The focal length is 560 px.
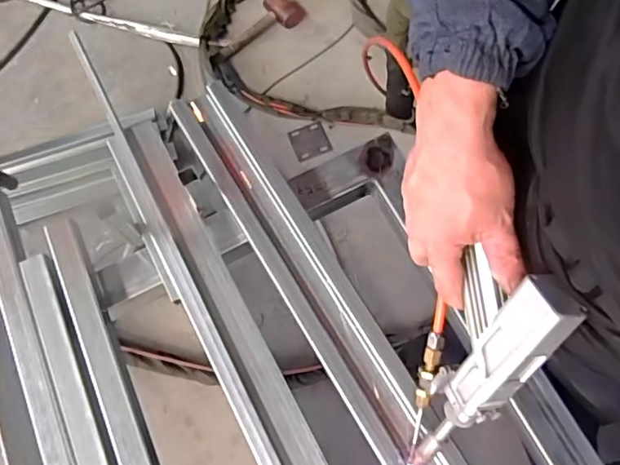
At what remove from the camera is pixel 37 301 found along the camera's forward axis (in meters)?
0.629

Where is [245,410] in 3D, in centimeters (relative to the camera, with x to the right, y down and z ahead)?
(-6.5, 18.1, 56.7)

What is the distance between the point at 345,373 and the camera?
1.839 feet

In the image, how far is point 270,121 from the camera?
164.0 cm

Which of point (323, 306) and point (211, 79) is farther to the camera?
point (211, 79)

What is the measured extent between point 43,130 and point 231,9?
2.306 feet

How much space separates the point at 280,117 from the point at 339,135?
0.184 metres

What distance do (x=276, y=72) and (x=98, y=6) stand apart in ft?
2.227

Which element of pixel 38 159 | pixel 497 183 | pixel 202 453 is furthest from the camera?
pixel 38 159

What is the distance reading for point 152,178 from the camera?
67.3cm

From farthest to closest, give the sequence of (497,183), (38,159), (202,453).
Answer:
(38,159), (202,453), (497,183)

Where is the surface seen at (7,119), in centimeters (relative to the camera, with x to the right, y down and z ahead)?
(-93.5, -35.0, 172.9)

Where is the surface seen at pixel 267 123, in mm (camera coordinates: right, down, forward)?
(-125, -319, 1635)

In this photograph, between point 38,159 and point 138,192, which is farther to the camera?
point 38,159

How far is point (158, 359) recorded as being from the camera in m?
1.379

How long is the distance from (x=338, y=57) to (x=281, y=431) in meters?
1.388

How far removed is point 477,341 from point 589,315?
85 mm

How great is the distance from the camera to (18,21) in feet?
6.218

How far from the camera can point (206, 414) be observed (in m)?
1.355

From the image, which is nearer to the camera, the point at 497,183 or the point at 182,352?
the point at 497,183

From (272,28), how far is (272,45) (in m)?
0.060

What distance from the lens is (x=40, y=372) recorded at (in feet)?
1.947

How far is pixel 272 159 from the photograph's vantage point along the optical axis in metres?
1.595
